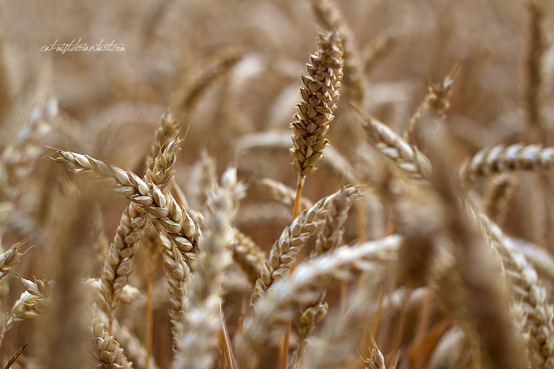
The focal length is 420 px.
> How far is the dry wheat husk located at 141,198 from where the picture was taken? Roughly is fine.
0.20 meters
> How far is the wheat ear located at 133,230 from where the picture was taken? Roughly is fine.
0.23 meters
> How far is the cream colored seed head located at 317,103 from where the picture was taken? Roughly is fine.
0.21 meters
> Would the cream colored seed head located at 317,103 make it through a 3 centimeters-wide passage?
Yes
